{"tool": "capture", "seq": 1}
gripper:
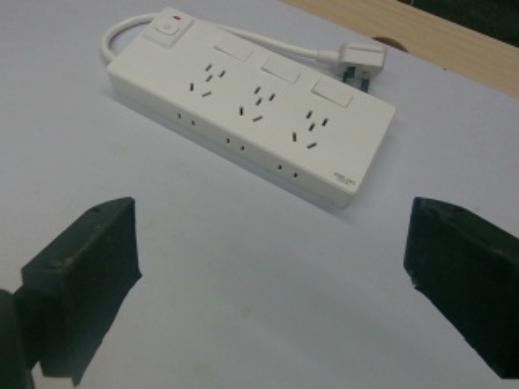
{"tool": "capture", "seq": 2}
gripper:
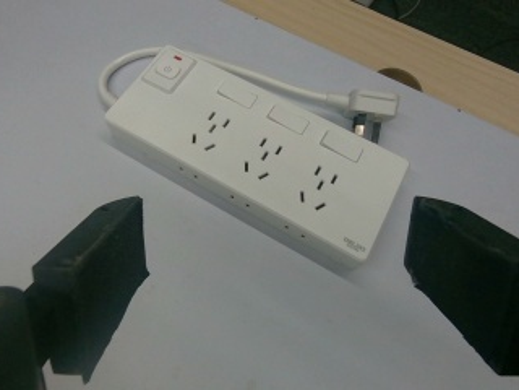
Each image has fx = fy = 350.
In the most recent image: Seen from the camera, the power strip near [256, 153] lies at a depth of 25.2 cm.
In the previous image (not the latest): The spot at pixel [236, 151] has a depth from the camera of 26.9 cm.
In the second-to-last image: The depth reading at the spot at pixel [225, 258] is 24.0 cm.
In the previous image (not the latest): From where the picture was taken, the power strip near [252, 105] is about 26.4 cm away.
